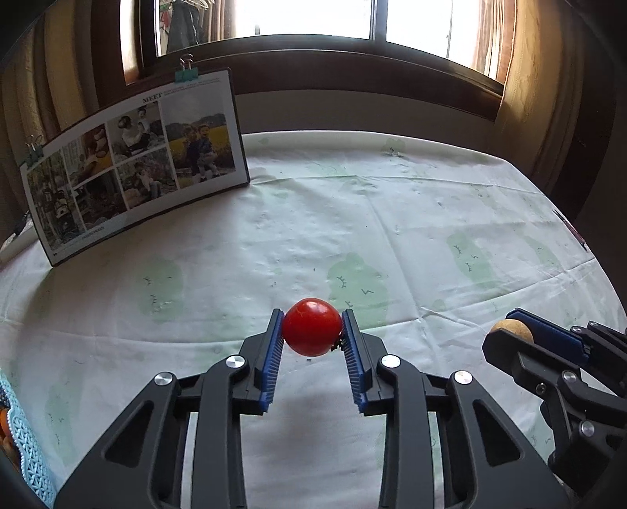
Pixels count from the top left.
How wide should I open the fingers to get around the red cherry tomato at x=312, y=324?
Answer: 2.7 centimetres
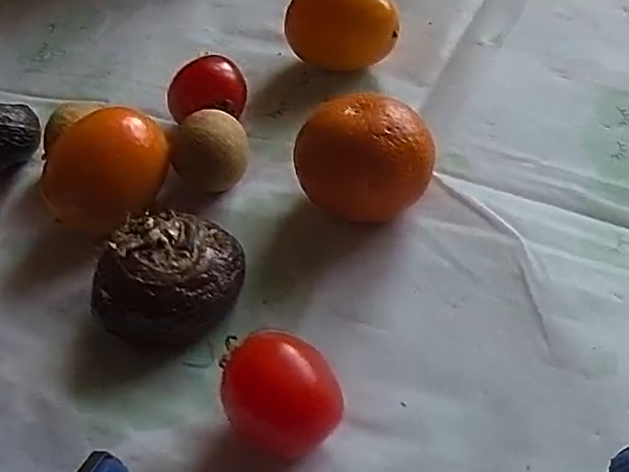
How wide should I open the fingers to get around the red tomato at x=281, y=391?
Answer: 2.7 centimetres
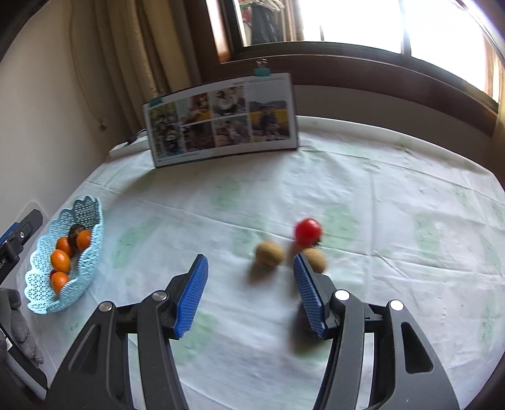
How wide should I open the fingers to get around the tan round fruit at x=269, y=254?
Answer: 2.6 centimetres
